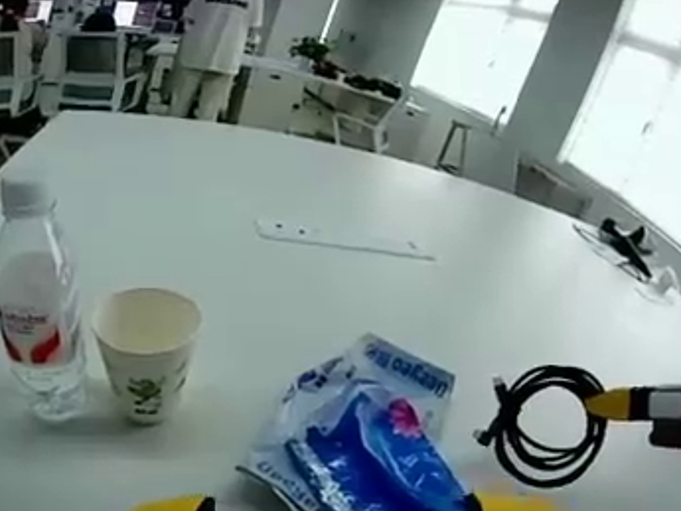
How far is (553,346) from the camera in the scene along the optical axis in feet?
1.813

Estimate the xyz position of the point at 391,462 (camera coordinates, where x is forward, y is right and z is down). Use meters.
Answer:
(0.268, 0.037, 0.146)

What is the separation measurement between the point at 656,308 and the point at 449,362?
1008 millimetres

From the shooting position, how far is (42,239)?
0.580 ft

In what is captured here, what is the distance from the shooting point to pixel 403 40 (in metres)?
4.704

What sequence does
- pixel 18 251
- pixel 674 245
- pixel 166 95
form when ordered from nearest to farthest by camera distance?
pixel 18 251, pixel 674 245, pixel 166 95

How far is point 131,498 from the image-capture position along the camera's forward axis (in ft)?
0.672

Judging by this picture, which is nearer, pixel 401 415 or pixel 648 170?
pixel 401 415

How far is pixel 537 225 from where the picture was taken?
3.876 ft

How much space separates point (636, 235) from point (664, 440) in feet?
5.139

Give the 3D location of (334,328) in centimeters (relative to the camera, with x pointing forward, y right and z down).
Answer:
(42.8, -0.6, 7.6)

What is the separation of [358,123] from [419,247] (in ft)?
8.925

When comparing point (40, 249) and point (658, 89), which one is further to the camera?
point (658, 89)

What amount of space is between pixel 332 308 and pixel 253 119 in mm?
2949

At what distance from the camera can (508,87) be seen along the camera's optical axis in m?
3.289

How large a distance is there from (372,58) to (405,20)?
2.501 ft

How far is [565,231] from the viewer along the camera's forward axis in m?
1.280

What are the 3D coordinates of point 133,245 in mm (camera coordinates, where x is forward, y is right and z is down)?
(443, -240, -18)

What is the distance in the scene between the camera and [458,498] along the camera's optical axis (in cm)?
24.5

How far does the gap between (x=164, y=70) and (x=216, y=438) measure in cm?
316.5

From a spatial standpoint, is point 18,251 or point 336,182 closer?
point 18,251

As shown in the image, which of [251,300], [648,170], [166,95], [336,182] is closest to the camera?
[251,300]

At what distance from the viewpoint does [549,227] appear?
1.227 meters
